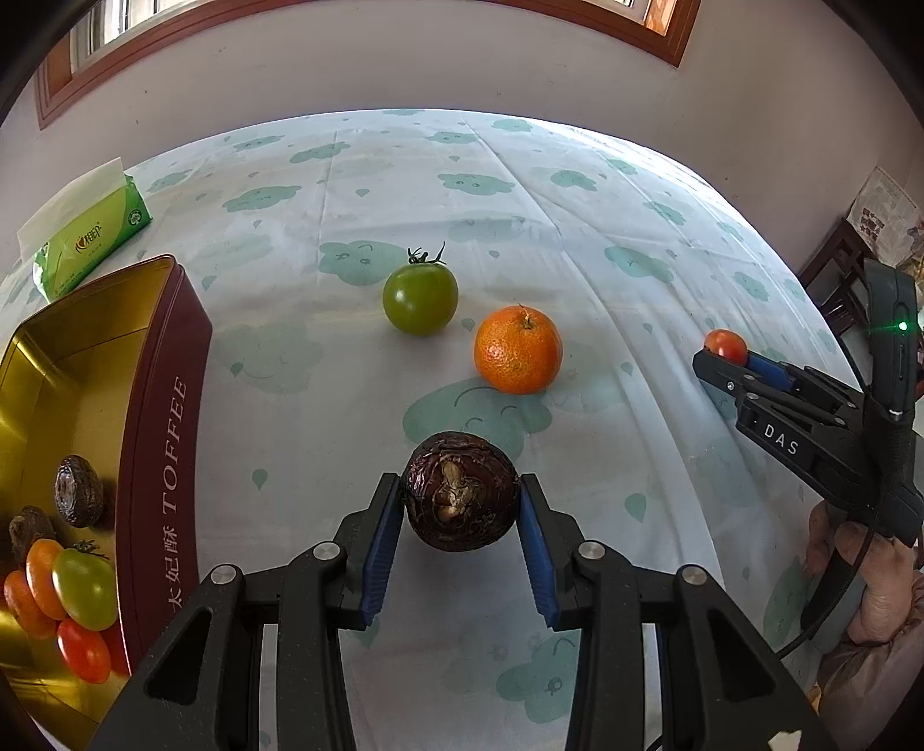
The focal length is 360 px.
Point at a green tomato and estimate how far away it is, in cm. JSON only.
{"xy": [421, 293], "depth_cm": 15.4}
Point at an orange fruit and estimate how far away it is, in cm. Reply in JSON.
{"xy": [518, 342], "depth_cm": 14.6}
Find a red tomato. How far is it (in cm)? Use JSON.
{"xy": [723, 342], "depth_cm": 17.8}
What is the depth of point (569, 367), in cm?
17.9
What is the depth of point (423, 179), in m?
0.267
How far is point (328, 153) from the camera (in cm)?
28.7
